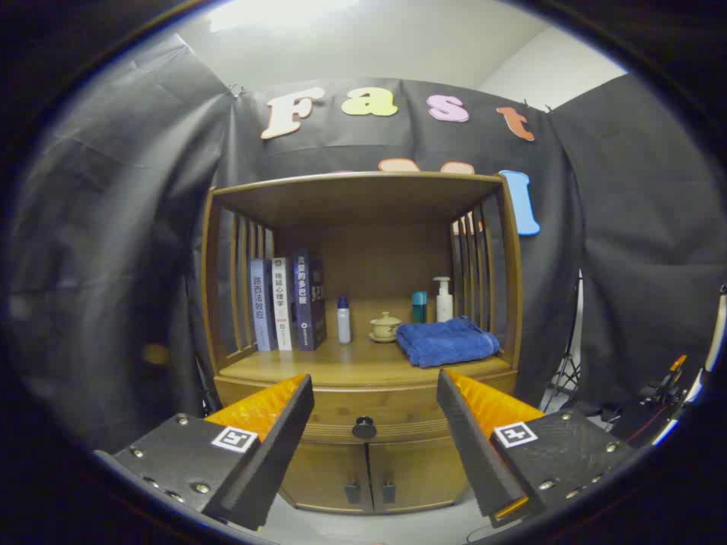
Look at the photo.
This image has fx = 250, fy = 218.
Tell me how far it is between the countertop near (x=310, y=367) and the small white bottle near (x=344, y=319). Answer in a sentence. -> The distance is about 0.200 m.
Would you say the wooden cabinet near (x=509, y=303) is behind the saucer near (x=379, y=340), depth-wise, from the camera's view? Reply YES or NO. -> NO
What's the as-the-crow-flies distance from the wooden cabinet near (x=509, y=303) to point (x=480, y=219)? Tell me briefly. -> ~0.228 m
What distance is the folded blue towel near (x=447, y=342) from the camera at? Answer in a sentence. -> The folded blue towel near (x=447, y=342) sits about 0.418 m away.
